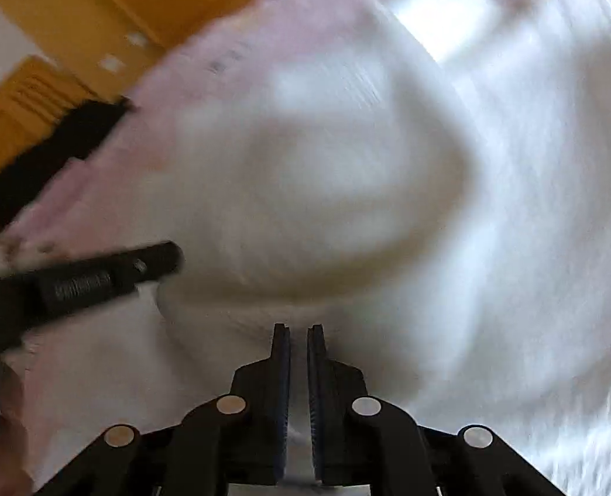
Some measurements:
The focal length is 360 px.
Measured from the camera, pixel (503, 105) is 162 millimeters away.
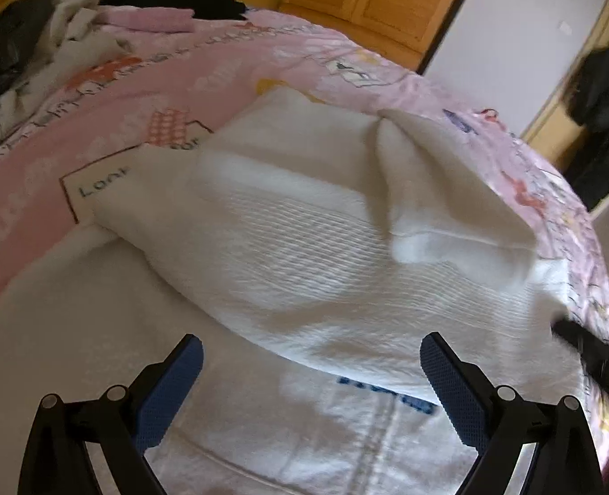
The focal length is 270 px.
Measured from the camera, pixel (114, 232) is 175 millimeters away.
